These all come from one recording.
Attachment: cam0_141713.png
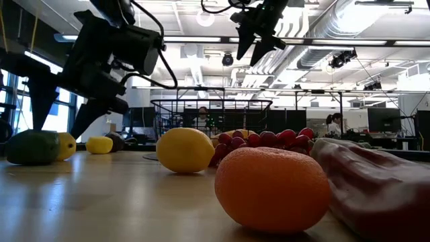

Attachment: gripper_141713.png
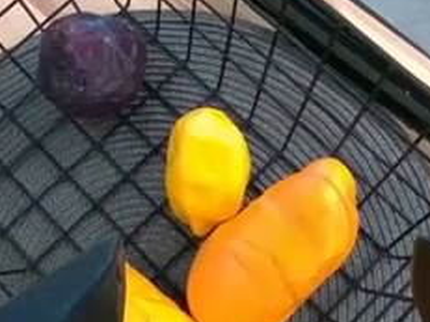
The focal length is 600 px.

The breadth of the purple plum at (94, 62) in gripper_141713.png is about 0.062 m.
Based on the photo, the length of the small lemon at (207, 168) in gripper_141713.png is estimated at 0.068 m.
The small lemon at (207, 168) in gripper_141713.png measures 0.047 m across.
